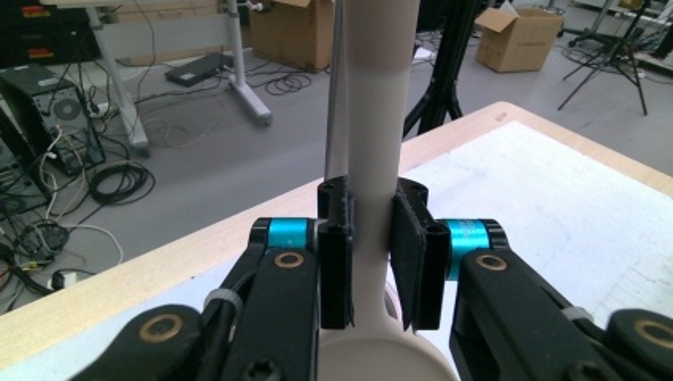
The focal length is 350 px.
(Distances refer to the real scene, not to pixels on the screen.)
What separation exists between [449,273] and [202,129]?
1797mm

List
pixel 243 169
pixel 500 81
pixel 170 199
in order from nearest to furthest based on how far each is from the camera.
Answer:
pixel 170 199
pixel 243 169
pixel 500 81

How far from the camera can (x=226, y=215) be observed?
4.224 feet

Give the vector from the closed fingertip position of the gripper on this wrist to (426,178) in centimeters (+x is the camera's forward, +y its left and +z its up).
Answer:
(37.2, -11.6, 2.4)

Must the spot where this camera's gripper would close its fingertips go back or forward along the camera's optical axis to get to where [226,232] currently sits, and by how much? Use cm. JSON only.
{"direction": "forward", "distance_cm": 28.6}

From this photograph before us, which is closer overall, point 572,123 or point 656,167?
point 656,167

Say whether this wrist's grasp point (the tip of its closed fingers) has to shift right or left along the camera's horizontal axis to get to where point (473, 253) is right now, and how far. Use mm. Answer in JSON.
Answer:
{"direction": "right", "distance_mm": 20}

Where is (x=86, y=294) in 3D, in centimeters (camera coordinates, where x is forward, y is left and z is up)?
(33.2, 24.3, -10.1)

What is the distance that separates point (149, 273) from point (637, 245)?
1.846ft

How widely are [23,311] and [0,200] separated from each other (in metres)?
1.16

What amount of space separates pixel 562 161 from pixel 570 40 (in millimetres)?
3480

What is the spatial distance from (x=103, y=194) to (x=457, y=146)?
132.8 cm

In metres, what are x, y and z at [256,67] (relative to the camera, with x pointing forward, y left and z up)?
(2.316, 0.542, 0.829)

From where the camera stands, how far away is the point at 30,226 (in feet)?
3.73

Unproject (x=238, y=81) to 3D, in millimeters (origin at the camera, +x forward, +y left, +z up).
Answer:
(1925, 548, 609)

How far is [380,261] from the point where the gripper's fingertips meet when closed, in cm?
1.8

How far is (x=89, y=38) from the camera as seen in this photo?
215.8 centimetres

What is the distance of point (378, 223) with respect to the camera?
0.324 feet

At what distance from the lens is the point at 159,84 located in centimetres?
202.3

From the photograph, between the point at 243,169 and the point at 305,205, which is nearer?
the point at 305,205

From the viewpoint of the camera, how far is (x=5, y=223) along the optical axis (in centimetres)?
114.0

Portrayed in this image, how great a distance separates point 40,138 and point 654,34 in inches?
168.80

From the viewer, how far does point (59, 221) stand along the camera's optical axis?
1.21m

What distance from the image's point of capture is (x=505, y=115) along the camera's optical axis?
671mm

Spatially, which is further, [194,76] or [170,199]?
[194,76]

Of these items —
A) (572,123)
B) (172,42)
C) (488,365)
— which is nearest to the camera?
(488,365)

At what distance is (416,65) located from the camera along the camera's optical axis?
2.52m
